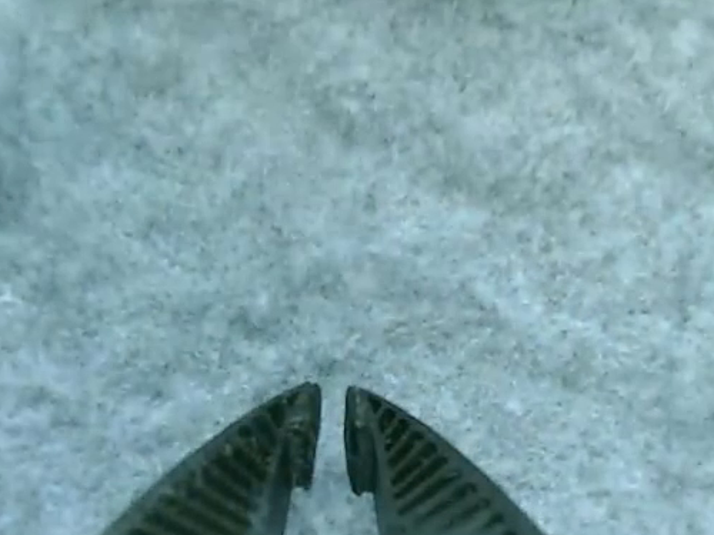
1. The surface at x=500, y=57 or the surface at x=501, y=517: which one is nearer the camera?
From the camera's viewpoint, the closer of the surface at x=500, y=57 and the surface at x=501, y=517 is the surface at x=501, y=517.
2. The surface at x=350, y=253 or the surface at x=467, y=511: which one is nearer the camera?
From the camera's viewpoint, the closer of the surface at x=350, y=253 and the surface at x=467, y=511 is the surface at x=467, y=511.
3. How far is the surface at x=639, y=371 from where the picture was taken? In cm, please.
From the lens, the surface at x=639, y=371 is about 13.6cm away.
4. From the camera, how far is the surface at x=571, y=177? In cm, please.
The camera depth at the surface at x=571, y=177 is 14.2cm.
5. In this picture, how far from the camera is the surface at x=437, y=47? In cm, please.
The distance from the camera to the surface at x=437, y=47 is 14.4cm.
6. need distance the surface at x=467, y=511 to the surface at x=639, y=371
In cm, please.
The surface at x=467, y=511 and the surface at x=639, y=371 are 6.6cm apart.
